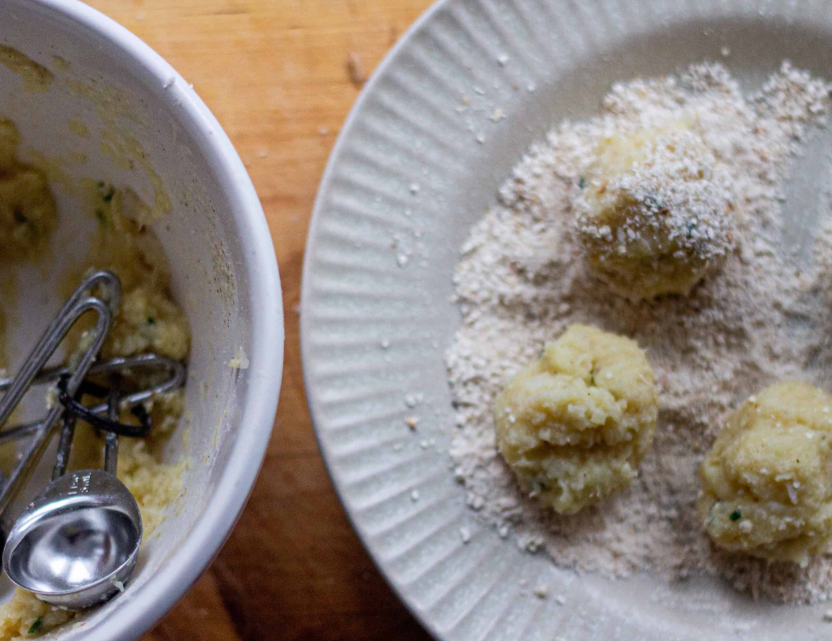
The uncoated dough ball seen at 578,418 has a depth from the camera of 0.304 m.
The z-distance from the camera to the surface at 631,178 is 0.308 m.
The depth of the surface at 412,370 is 0.321 m.
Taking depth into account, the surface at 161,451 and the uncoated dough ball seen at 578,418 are 0.118 m apart.
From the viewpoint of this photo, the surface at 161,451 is 0.285 m away.
